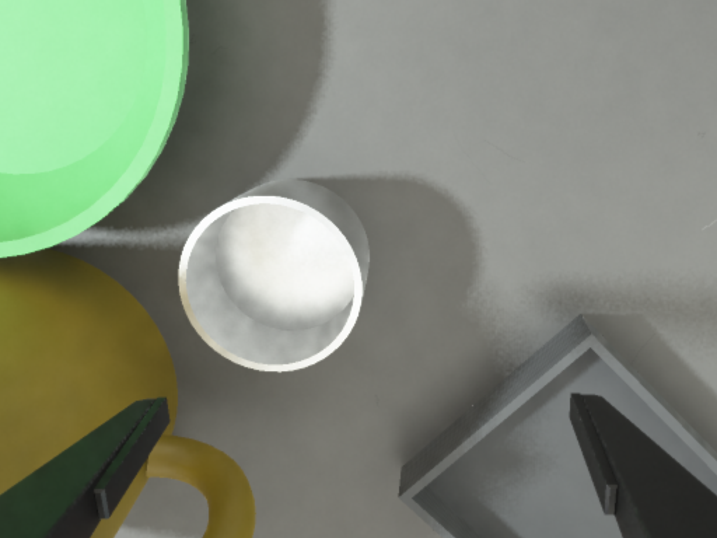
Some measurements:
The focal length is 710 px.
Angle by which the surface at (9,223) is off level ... 63°
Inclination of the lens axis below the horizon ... 72°
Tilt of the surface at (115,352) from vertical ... 3°
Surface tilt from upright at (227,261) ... 90°
